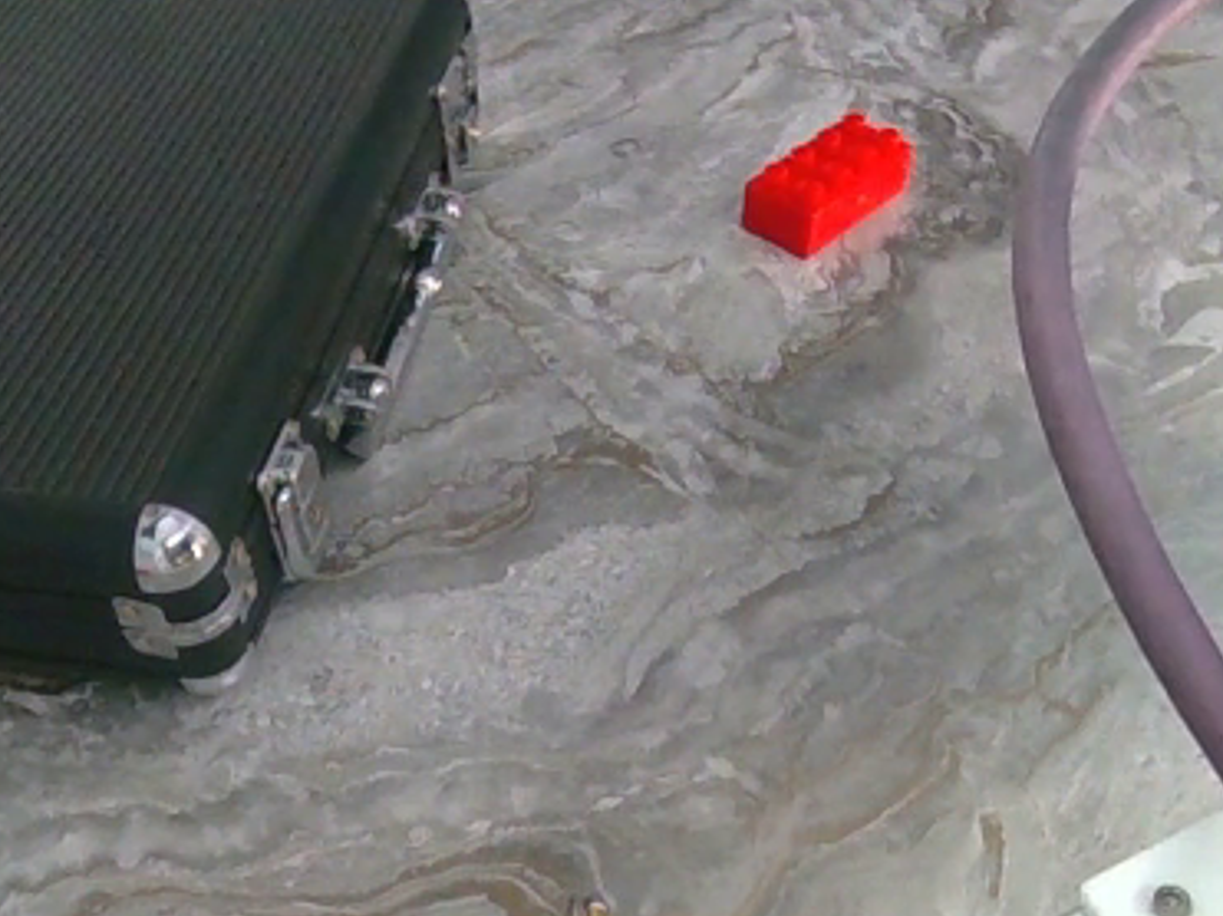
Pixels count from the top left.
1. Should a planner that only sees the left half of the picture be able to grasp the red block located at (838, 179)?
no
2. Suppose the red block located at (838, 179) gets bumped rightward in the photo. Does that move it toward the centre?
no
